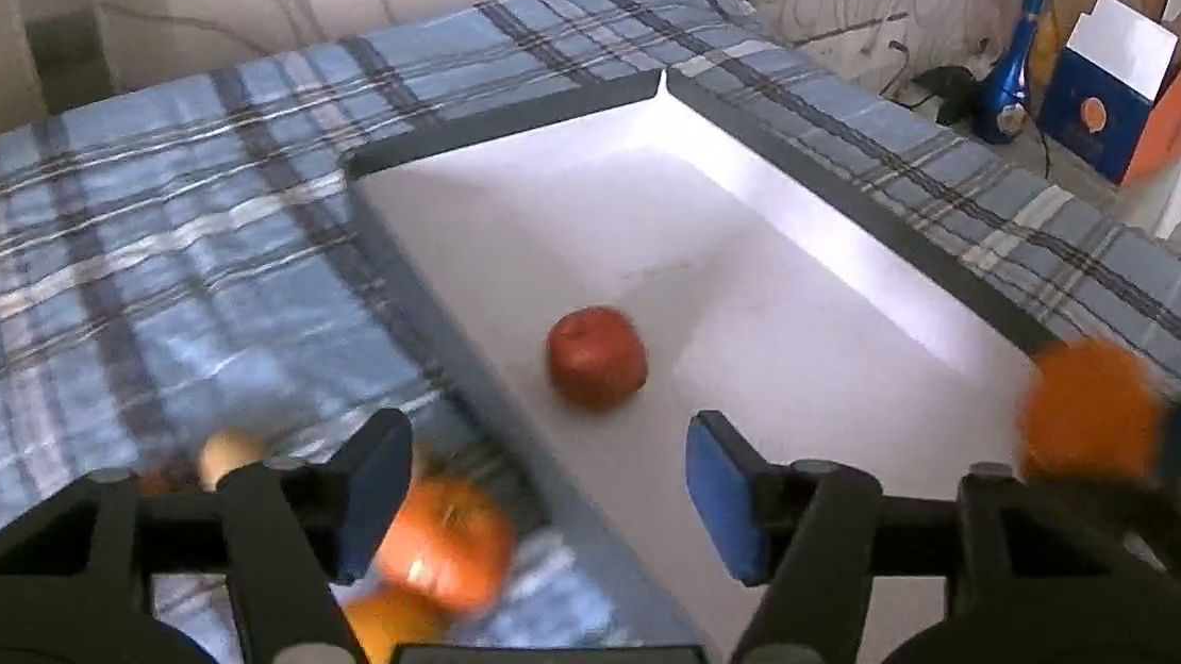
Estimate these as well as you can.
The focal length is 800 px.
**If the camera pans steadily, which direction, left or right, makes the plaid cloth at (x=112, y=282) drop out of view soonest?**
Right

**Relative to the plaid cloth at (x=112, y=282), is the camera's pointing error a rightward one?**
Yes

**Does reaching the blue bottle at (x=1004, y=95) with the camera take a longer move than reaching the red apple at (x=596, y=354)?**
Yes

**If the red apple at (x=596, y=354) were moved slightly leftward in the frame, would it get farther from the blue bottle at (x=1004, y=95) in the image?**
Yes

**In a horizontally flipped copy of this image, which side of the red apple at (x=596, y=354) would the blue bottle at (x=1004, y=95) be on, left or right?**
Left

